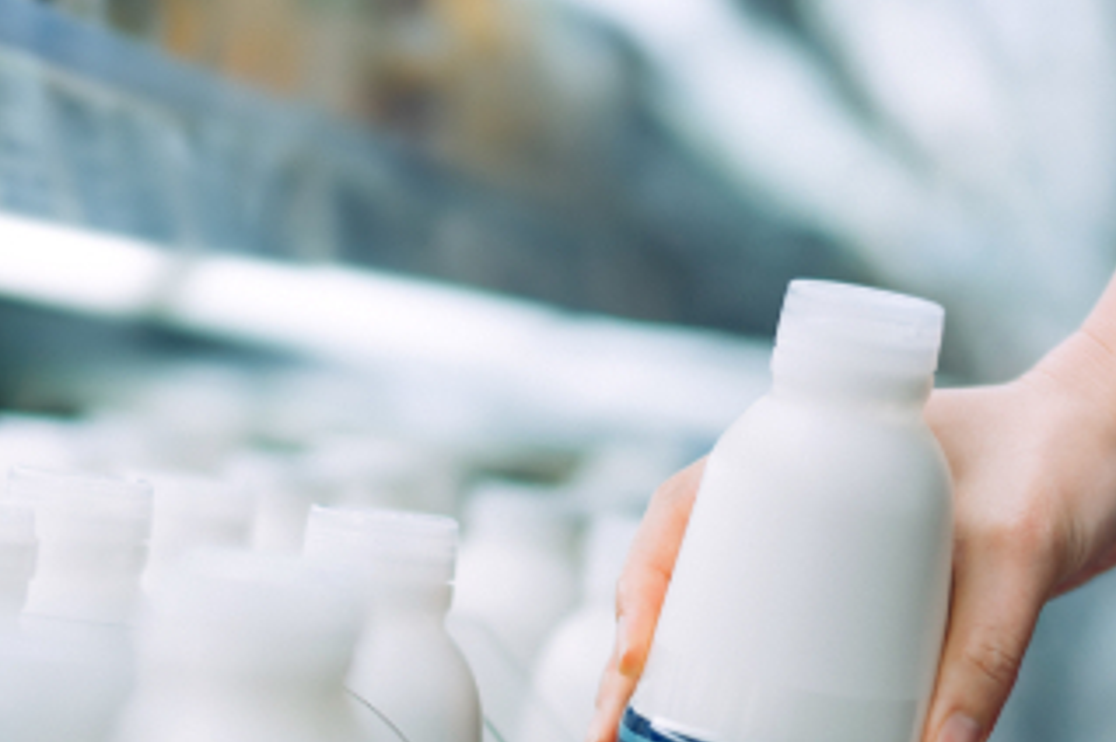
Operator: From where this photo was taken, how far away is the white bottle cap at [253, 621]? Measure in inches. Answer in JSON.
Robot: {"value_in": 20.2}
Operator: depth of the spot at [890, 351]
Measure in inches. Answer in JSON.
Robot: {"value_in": 22.2}
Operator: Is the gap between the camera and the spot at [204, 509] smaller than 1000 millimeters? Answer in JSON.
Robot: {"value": true}
